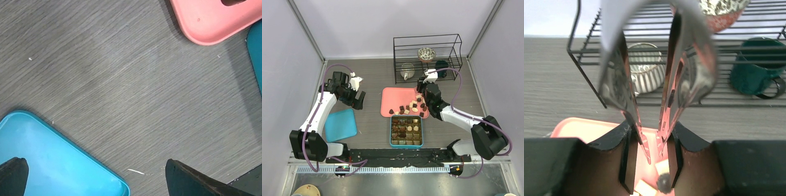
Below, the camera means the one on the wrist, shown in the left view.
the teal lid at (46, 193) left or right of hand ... left
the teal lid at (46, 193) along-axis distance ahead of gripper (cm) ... 5.7
